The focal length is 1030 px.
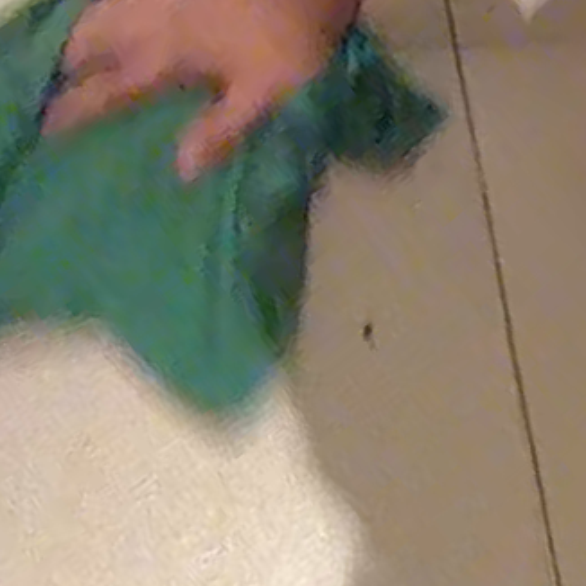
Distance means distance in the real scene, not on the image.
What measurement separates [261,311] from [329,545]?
0.13 metres

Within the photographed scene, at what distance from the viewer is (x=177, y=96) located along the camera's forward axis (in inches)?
23.89

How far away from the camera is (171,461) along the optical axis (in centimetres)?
50.5

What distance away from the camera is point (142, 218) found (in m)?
0.57

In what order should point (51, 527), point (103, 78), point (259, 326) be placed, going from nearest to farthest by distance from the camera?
point (51, 527)
point (259, 326)
point (103, 78)

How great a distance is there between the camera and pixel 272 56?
0.61 meters

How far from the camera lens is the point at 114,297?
54.5cm

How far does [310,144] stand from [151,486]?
8.39 inches

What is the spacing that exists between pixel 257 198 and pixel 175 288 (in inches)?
2.76

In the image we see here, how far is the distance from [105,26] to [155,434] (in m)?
0.26

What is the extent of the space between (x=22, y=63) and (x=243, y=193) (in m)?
0.15

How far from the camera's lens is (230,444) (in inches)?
20.09

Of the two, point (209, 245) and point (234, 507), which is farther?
point (209, 245)

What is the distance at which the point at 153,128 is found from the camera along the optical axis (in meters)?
0.59

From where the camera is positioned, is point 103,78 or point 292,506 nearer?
point 292,506

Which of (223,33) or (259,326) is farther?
(223,33)

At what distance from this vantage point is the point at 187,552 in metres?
0.48

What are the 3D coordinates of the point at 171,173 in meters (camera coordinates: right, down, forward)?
(-0.068, -0.067, 0.581)

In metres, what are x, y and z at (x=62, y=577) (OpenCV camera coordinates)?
(-0.102, 0.126, 0.475)

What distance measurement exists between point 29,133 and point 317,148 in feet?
0.53

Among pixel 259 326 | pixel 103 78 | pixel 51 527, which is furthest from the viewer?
pixel 103 78

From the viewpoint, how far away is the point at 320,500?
0.49 m

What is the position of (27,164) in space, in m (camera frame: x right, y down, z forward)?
(-0.145, -0.071, 0.576)
